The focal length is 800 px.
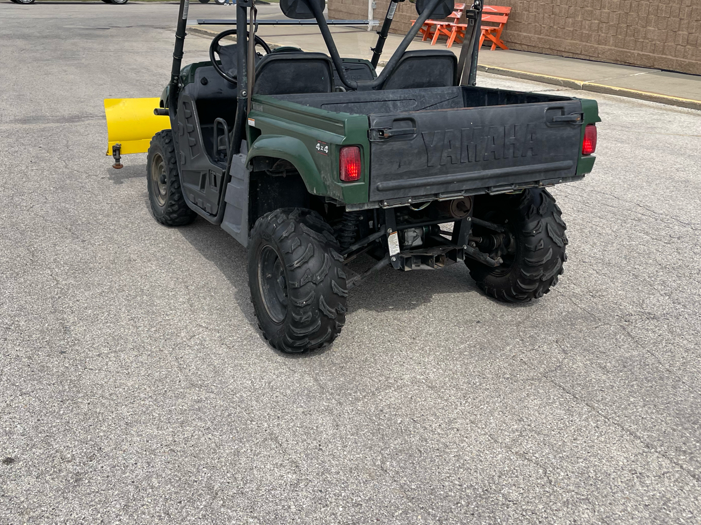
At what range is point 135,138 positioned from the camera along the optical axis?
7.19 m

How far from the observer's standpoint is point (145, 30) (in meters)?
21.6

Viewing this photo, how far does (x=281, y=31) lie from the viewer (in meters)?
18.7

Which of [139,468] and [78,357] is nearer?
[139,468]

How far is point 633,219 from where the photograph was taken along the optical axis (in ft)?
21.0

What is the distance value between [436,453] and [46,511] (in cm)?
152

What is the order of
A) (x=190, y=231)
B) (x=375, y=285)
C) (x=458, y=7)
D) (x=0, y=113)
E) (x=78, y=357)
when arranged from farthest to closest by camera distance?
(x=458, y=7), (x=0, y=113), (x=190, y=231), (x=375, y=285), (x=78, y=357)

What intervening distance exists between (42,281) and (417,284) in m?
2.38

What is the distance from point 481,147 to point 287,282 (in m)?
1.16

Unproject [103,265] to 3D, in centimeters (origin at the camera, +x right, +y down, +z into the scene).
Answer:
(-166, 2, 538)

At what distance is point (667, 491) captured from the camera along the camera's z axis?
3121mm

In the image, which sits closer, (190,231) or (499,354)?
(499,354)

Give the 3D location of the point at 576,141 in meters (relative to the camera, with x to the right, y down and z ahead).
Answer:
(1.18, -0.64, 4.12)

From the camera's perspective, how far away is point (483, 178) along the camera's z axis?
391 centimetres

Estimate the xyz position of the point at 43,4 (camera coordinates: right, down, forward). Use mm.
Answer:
(-12452, -10465, 31917)

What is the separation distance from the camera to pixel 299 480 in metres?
3.18

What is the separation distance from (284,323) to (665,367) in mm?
1966

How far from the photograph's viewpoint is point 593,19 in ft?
51.0

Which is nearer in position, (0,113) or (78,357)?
(78,357)

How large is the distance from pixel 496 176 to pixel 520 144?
0.20 metres

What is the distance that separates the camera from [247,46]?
4437 millimetres

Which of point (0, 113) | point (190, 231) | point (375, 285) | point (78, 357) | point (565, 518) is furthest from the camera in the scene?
point (0, 113)

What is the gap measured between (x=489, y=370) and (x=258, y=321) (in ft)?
4.13
